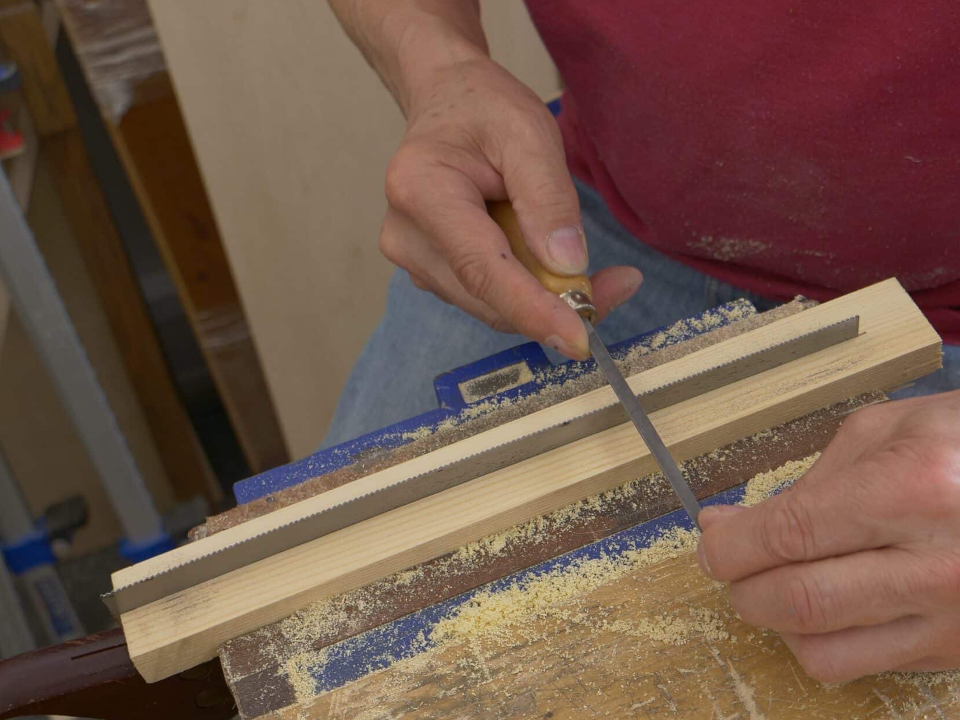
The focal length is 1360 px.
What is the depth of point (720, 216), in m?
0.608
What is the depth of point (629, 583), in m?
0.458
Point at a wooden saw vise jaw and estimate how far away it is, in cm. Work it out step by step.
Pixel: (506, 459)
Opposite edges: (119, 608), (917, 310)
Size in pixels = sqrt((917 - 119)^2 + (608 - 310)^2) = 852 px
Physical size ≈ 30.9 cm
Distance from the camera = focal length * physical size / size in pixels = 1360 * 30.9 / 852 = 49.3 cm
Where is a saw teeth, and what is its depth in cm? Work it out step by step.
Pixel: (454, 465)
Opposite edges: (109, 602), (853, 322)
Size in pixels = sqrt((853 - 109)^2 + (602 - 322)^2) = 795 px
Physical size ≈ 28.9 cm
Distance from the camera = focal length * physical size / size in pixels = 1360 * 28.9 / 795 = 49.4 cm
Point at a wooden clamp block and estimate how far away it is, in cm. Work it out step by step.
Pixel: (524, 483)
Opposite edges: (131, 632), (923, 322)
Size in pixels = sqrt((923 - 131)^2 + (632 - 322)^2) = 851 px
Physical size ≈ 30.2 cm
Distance from the camera = focal length * physical size / size in pixels = 1360 * 30.2 / 851 = 48.3 cm
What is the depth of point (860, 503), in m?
0.394
